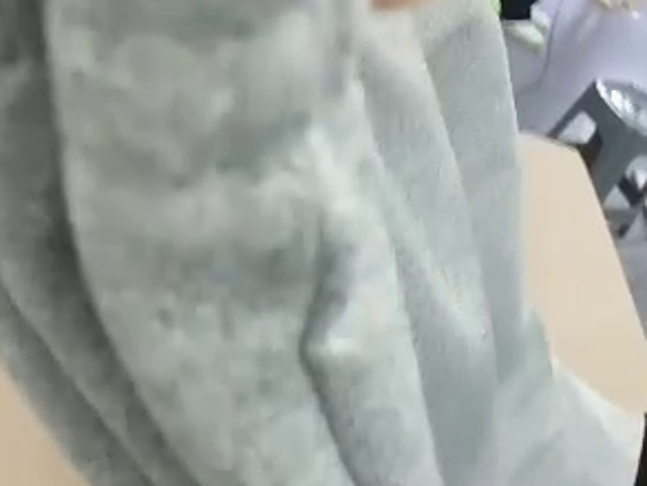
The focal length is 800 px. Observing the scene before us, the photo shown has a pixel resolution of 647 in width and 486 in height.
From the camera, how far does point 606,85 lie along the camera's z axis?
2261 millimetres

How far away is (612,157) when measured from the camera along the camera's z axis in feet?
7.266

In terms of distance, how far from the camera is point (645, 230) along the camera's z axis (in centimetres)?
253.9

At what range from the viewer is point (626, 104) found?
222.2 cm

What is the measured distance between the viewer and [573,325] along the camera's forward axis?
72.2cm

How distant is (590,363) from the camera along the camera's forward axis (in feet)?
2.266

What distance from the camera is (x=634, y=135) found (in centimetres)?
215.4
